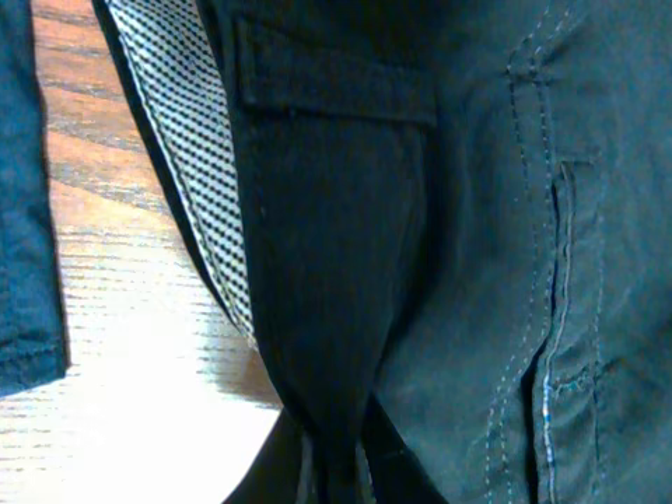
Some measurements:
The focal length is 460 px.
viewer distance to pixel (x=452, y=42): 6.4 inches
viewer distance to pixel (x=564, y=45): 6.7 inches
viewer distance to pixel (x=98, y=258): 5.8 inches
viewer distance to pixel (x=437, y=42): 6.3 inches
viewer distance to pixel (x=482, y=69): 6.6 inches
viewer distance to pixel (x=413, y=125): 6.4 inches
